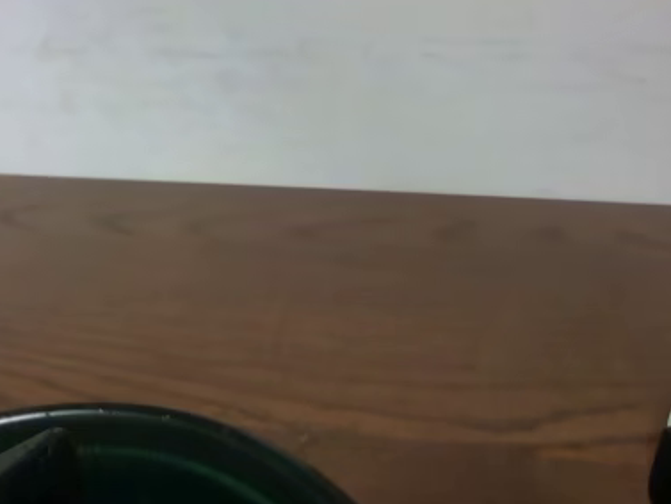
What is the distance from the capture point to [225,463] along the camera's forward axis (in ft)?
0.960

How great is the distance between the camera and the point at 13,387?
36.6 centimetres

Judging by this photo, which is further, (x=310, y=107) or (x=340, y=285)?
(x=310, y=107)

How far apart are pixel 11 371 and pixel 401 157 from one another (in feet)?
1.275

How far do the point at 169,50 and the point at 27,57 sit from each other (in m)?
0.159

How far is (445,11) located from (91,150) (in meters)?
0.405

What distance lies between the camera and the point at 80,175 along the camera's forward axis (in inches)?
26.28

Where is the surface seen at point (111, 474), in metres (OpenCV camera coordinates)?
(-0.115, 0.114, 0.296)

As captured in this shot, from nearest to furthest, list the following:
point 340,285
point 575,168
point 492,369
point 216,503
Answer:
1. point 216,503
2. point 492,369
3. point 340,285
4. point 575,168

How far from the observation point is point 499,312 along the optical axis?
16.37 inches

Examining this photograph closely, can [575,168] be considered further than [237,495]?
Yes

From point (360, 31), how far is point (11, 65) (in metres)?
0.373

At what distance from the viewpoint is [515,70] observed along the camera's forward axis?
53.0cm

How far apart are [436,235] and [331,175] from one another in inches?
5.82

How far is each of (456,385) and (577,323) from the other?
11.4cm

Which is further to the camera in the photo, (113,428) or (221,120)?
(221,120)

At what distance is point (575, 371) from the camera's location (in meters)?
0.360

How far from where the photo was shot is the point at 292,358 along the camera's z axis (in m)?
0.380

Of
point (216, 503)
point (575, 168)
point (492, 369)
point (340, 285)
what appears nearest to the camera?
point (216, 503)

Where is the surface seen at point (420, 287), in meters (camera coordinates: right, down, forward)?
(0.067, 0.028, 0.448)

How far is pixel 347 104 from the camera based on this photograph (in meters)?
0.573

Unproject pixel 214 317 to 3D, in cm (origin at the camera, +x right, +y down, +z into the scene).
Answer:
(-8.7, 4.8, 42.4)

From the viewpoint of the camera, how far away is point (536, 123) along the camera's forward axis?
1.798ft
